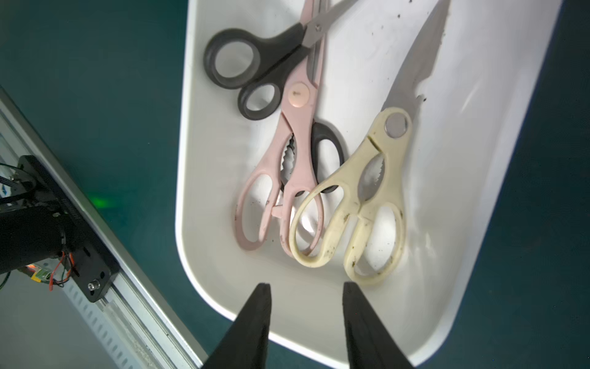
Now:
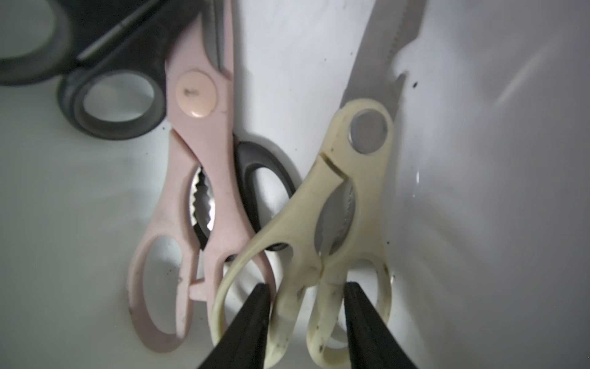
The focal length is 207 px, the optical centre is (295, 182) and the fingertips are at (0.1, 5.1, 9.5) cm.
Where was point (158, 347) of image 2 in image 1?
[245, 246]
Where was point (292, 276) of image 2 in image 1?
[342, 206]
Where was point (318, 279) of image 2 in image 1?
[357, 213]
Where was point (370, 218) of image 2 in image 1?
[394, 178]
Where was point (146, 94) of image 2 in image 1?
[270, 95]
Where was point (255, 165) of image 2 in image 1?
[322, 137]
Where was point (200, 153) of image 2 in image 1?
[294, 127]
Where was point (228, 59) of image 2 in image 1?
[317, 78]
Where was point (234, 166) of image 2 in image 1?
[310, 136]
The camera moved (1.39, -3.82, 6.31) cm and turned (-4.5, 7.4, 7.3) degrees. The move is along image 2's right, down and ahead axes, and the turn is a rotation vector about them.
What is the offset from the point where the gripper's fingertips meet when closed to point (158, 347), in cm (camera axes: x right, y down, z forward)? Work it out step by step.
Match in image 1: (245, 246)
Lens distortion: small
With the camera's turn undone = (245, 246) rotated by (4.5, -7.4, -7.3) degrees = (225, 238)
Disparity in y = 238 - 347 = -109 px
Pixels from centre = 238 - 182 = 56 px
Depth = (focal length × move down - pixels from centre × move ahead) / disparity = (207 × (-3.82) - 56 × 6.31) / (-109) = (-790.74 - 353.36) / (-109) = -1144.1 / (-109) = 10.5 cm
Right of the camera ≈ -7.0 cm
Down from the camera ≈ 7.8 cm
From the fingertips = (right, down, depth) - fingertips = (-7.0, 7.8, 10.5) - (0.1, 5.1, 9.5) = (-7.1, 2.7, 1.0) cm
Between the fingers? no
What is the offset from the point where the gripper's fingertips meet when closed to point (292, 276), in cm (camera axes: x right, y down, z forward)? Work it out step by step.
Match in image 1: (342, 206)
Lens distortion: small
With the camera's turn undone = (342, 206) rotated by (4.5, -7.4, -7.3) degrees = (316, 185)
Disparity in y = 185 - 276 = -91 px
Pixels from centre = 185 - 182 = 3 px
Depth = (focal length × move down - pixels from centre × move ahead) / disparity = (207 × (-3.82) - 3 × 6.31) / (-91) = (-790.74 - 18.93) / (-91) = -809.67 / (-91) = 8.9 cm
Right of the camera ≈ -0.1 cm
Down from the camera ≈ 3.7 cm
From the fingertips = (right, down, depth) - fingertips = (-0.1, 3.7, 8.9) - (0.1, 5.1, 9.5) = (-0.2, -1.4, -0.6) cm
Between the fingers? maybe
